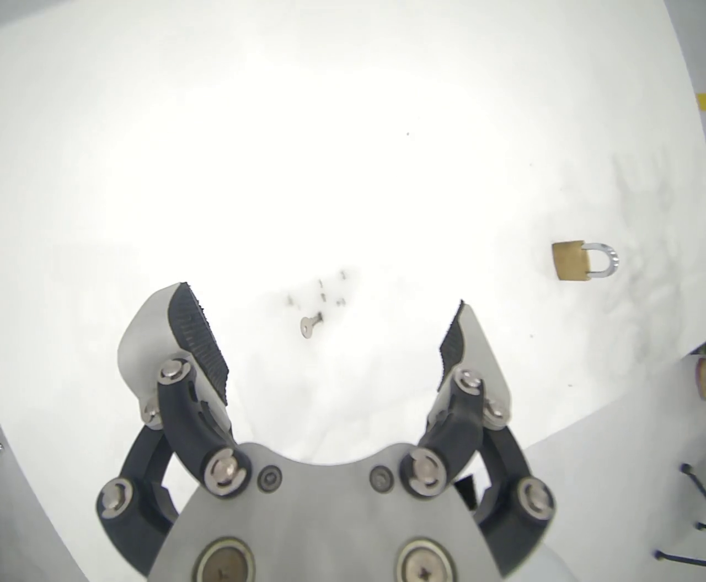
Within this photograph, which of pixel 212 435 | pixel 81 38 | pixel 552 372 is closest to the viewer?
pixel 212 435

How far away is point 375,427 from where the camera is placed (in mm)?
276

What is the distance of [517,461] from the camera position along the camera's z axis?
7.6 centimetres

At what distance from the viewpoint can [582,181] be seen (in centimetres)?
29.8

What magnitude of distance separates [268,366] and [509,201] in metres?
0.311

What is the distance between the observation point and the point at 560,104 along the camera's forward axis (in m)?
0.285

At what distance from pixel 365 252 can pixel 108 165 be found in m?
0.240

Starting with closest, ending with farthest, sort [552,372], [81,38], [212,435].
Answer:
[212,435] → [81,38] → [552,372]

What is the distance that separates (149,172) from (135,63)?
3.93 inches

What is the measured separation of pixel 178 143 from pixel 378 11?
236 mm

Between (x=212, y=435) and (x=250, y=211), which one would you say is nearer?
(x=212, y=435)

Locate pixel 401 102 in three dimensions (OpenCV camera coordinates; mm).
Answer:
(68, -191, 256)

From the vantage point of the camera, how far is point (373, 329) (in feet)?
0.873

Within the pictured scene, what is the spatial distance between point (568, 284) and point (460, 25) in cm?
31.7

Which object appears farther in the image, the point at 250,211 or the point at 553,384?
the point at 553,384

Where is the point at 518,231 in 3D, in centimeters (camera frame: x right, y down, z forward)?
(20.7, -7.0, 28.8)

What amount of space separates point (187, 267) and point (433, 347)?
25.4cm

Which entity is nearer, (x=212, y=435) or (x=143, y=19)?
(x=212, y=435)

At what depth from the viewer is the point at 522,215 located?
28.7cm

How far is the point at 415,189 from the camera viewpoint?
0.264 meters

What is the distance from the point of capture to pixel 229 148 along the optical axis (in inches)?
9.12

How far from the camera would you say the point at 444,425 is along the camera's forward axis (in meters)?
0.073

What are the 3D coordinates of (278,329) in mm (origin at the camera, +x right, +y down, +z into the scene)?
(-52, 34, 250)
